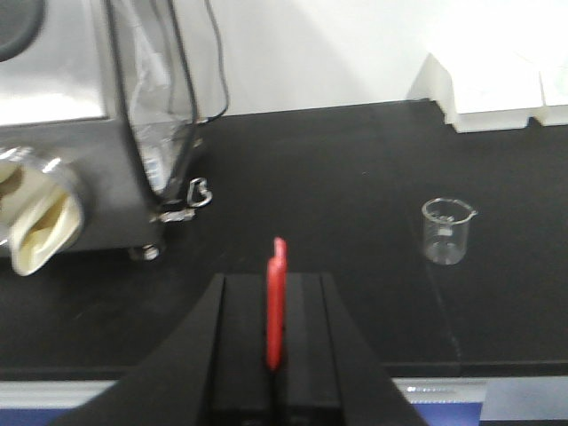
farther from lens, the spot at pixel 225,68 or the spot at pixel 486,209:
the spot at pixel 225,68
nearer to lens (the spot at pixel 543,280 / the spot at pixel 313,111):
the spot at pixel 543,280
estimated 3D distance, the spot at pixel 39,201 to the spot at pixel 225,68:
23.6in
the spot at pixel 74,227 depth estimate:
22.4in
